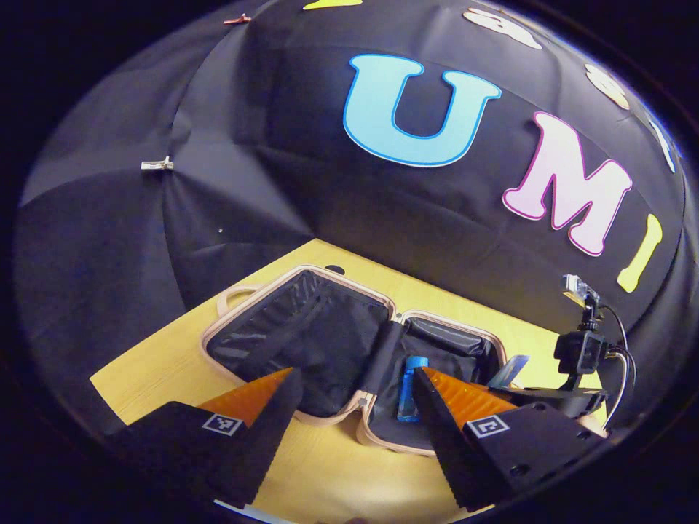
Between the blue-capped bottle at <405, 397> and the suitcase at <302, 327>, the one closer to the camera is the blue-capped bottle.
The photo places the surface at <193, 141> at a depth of 44.8 centimetres.
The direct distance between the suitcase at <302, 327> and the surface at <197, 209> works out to 48.4 centimetres.
